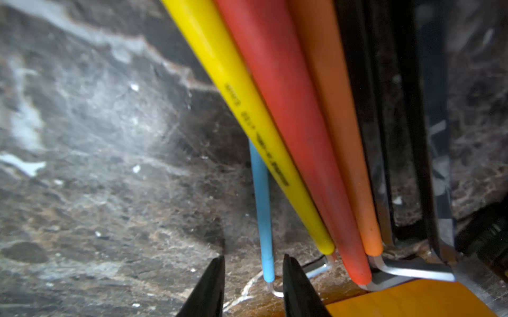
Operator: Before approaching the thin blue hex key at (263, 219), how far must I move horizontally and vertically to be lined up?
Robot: Right by 0.5 cm, up by 2.6 cm
